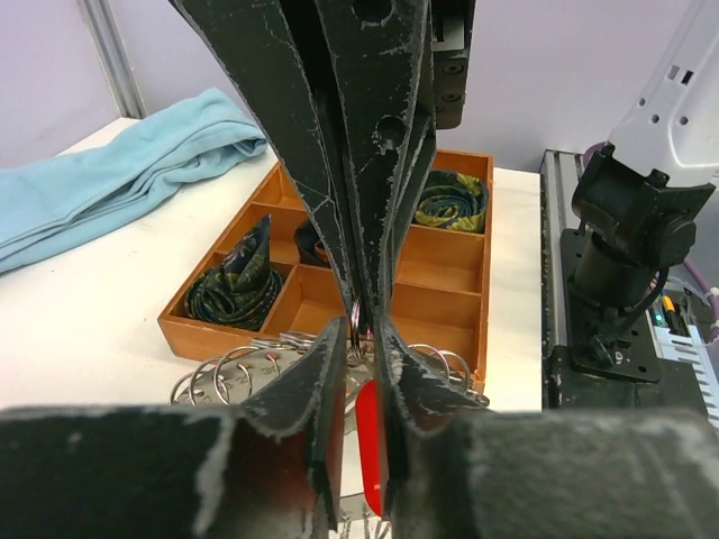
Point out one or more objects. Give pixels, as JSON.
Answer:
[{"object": "red key", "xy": [371, 434]}]

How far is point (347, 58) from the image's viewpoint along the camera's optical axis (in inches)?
3.73

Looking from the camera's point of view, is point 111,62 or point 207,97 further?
point 111,62

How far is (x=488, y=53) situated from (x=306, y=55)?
0.578m

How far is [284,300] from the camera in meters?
0.377

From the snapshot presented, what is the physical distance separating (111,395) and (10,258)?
0.739 ft

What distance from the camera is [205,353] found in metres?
0.365

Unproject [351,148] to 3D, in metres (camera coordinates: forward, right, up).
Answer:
(0.116, -0.004, 0.032)

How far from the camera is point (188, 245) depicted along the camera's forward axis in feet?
1.625

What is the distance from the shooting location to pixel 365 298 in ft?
0.489

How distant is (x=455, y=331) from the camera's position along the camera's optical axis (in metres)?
0.394

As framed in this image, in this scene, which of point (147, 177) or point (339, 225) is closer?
point (339, 225)

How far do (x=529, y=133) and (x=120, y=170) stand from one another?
0.562m

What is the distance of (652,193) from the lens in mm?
308

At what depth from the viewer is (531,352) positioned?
1.266ft

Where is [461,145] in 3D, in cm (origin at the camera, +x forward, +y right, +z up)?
(68.9, 14.9, 19.4)

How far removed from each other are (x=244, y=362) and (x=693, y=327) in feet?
1.335

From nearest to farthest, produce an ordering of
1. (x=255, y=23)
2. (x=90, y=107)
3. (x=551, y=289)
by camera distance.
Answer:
(x=255, y=23)
(x=551, y=289)
(x=90, y=107)
